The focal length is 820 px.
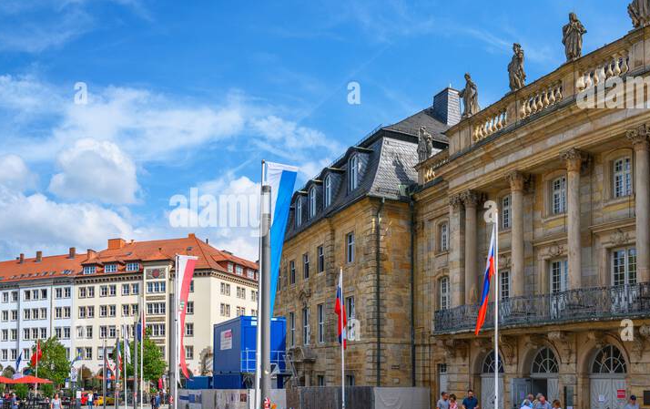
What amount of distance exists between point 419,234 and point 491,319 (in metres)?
9.56

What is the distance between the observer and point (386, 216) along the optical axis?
41.7 metres

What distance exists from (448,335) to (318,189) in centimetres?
1898

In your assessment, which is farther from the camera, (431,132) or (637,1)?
(431,132)

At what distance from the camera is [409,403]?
3814 cm

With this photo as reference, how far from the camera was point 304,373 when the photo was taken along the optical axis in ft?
161

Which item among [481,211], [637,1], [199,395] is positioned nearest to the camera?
[637,1]

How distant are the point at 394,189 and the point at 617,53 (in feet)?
50.9

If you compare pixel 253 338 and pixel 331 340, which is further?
pixel 331 340

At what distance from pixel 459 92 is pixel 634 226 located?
22915 mm

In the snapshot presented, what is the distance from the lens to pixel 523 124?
31889 mm

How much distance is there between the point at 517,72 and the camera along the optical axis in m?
33.2

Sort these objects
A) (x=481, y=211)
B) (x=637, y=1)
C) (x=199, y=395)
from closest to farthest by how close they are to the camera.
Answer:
(x=637, y=1)
(x=481, y=211)
(x=199, y=395)

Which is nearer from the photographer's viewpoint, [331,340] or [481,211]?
[481,211]

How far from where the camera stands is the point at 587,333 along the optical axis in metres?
28.3

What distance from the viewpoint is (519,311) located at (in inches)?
1213

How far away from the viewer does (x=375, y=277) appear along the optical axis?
40736 mm

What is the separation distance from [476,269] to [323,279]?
13.1 metres

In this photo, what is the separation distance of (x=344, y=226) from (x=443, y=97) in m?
10.5

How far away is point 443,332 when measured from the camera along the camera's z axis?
114 feet

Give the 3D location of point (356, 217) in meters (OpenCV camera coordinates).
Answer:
(1.57, 0.68, 43.01)

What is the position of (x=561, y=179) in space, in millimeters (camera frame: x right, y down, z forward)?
(8655, -865, 31882)

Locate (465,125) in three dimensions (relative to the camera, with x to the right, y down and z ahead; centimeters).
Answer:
(592, -335, 3638)
